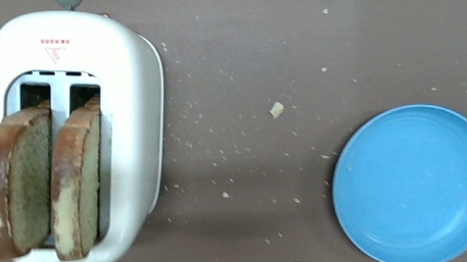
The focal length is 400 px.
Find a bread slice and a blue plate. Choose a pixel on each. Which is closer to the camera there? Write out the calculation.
Bread slice: pixel (76, 150), depth ≈ 25.8 cm
Blue plate: pixel (417, 182), depth ≈ 48.6 cm
Comparison: 25.8 < 48.6
Closer: bread slice
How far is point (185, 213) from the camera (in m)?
0.494
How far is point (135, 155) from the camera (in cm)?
32.5
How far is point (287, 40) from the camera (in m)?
0.477
